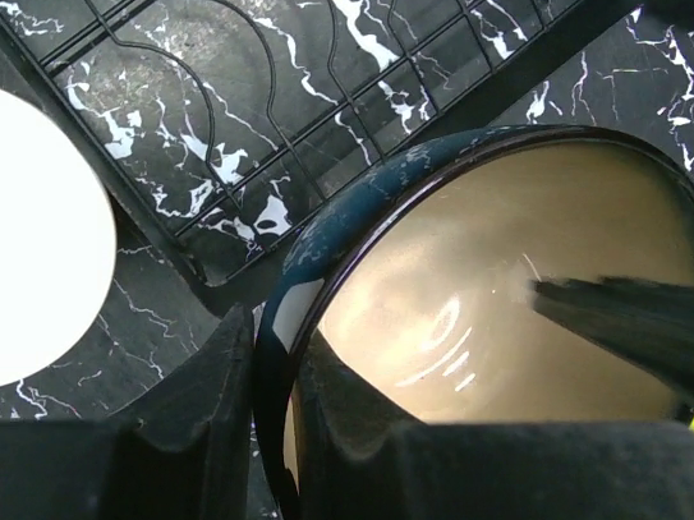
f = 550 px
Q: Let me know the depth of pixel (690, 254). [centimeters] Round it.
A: I'd say 15 cm.
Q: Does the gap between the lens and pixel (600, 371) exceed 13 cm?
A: yes
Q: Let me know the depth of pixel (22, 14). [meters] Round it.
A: 0.22 m or so.
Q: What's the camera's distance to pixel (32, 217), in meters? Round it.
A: Somewhere near 0.20 m.
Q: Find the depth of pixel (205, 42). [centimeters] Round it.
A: The depth is 25 cm.
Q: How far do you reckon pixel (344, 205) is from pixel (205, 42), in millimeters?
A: Just about 177 mm.
